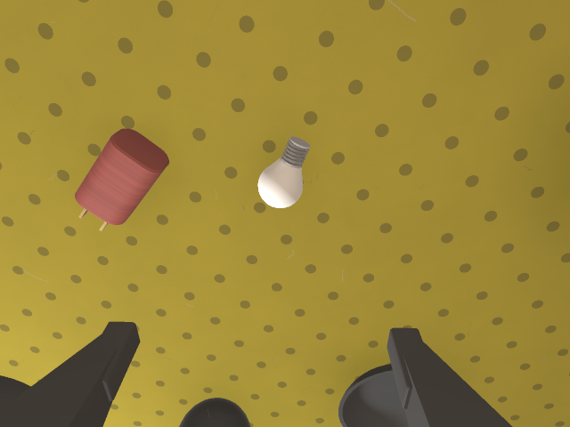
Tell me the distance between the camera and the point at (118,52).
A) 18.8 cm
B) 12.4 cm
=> A
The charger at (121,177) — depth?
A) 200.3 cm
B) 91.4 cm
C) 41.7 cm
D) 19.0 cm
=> D
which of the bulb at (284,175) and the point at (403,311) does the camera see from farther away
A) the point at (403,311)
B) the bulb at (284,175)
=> A
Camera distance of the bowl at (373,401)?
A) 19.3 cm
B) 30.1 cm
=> B
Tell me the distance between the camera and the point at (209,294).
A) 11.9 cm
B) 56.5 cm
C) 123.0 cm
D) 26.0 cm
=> D
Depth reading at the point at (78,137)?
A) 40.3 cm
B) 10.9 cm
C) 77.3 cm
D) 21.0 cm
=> D
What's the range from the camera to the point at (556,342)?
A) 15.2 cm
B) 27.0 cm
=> B
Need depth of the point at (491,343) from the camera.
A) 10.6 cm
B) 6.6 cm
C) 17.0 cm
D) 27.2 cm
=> D
